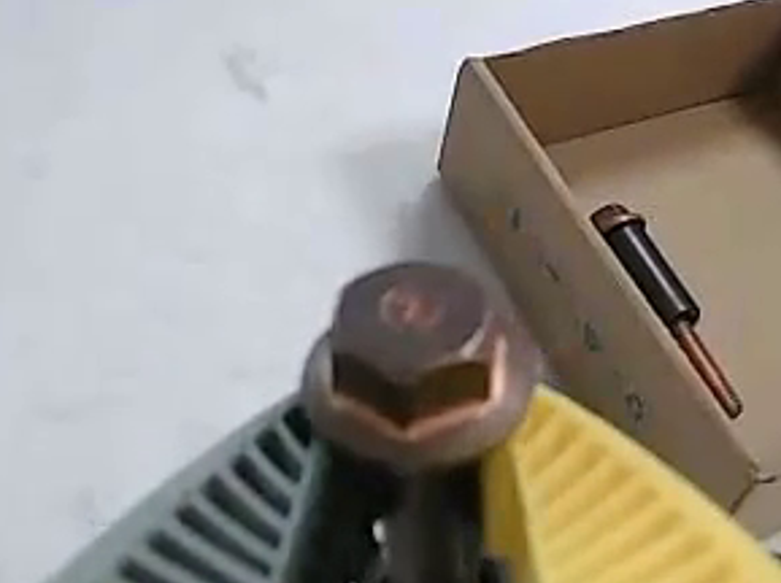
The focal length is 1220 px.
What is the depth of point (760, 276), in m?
0.392
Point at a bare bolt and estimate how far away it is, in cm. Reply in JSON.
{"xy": [420, 379], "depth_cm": 10.9}
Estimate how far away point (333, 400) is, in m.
0.114
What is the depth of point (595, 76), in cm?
40.1
